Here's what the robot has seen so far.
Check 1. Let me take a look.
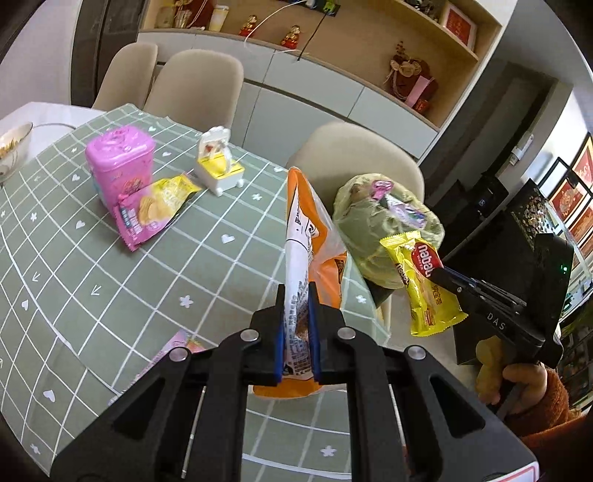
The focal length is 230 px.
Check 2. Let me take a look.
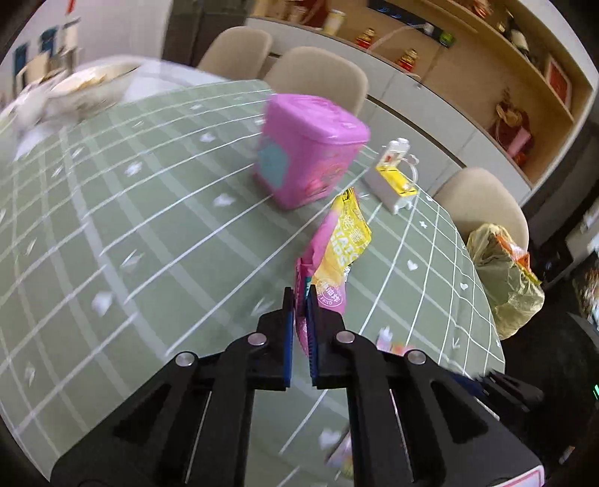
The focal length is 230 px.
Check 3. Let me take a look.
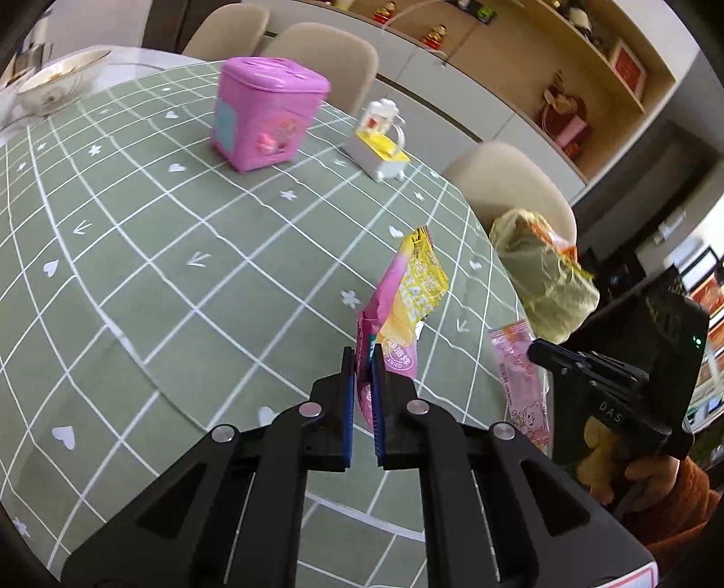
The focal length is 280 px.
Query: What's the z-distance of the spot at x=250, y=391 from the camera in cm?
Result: 13.2
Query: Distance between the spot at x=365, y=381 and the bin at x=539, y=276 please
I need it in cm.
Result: 34.4
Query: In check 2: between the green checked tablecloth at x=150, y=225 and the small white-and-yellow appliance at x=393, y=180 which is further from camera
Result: small white-and-yellow appliance
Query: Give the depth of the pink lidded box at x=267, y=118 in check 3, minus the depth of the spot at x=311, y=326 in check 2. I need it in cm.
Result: 8.4
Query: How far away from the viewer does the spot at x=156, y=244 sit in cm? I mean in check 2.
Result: 15.3
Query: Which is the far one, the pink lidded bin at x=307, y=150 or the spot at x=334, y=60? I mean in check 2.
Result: spot at x=334, y=60
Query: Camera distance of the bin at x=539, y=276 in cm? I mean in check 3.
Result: 33.8
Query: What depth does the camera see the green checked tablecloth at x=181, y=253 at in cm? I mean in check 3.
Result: 15.3
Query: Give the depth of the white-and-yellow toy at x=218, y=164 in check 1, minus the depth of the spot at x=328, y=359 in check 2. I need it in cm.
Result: 25.6
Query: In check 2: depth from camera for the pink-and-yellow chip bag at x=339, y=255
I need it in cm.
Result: 15.7
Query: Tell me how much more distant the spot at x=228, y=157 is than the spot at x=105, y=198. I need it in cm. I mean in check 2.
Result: 8.6
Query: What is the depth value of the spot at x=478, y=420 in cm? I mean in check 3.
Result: 18.5
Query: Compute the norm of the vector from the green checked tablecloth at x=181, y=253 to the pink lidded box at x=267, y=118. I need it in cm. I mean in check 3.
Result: 11.6
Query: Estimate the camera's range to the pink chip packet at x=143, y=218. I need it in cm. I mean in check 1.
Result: 23.2
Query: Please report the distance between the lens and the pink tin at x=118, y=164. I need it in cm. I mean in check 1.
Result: 17.8
